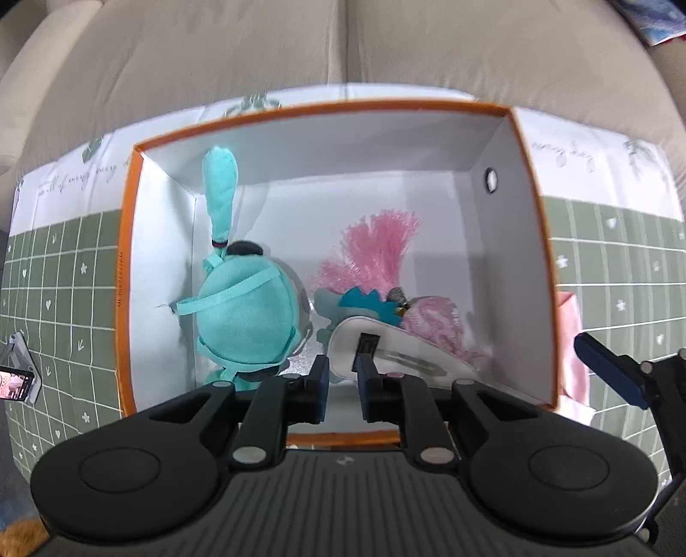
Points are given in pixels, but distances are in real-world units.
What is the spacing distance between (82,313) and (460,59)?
0.564 m

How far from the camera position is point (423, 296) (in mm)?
276

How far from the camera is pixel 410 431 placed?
0.218ft

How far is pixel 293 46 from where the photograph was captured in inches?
12.56

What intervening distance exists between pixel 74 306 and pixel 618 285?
654mm

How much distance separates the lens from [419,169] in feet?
0.928

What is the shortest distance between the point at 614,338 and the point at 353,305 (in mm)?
301

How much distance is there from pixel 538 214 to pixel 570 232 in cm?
15.3

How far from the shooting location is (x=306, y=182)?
291mm

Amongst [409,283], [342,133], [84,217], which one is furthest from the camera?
[84,217]

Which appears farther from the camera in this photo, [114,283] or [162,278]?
[114,283]

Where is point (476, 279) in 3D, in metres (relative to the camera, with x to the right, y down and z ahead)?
(0.121, -0.006, 0.277)

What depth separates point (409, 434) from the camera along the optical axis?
0.065 metres

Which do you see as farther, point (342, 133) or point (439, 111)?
point (342, 133)

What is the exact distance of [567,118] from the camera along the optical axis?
30.4 cm

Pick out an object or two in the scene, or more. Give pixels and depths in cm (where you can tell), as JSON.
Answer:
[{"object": "pink patterned pouch", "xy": [437, 325], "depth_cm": 25.8}, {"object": "teal round plush", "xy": [244, 317], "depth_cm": 24.4}, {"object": "orange-rimmed white box", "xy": [531, 239], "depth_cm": 19.1}, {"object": "phone", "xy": [16, 377]}, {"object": "pink tassel", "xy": [381, 244], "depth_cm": 28.2}, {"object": "white underside", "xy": [385, 346], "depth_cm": 23.2}]

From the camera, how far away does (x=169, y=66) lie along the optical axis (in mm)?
322

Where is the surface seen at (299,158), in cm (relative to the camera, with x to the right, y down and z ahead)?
(-3.7, -10.7, 25.1)
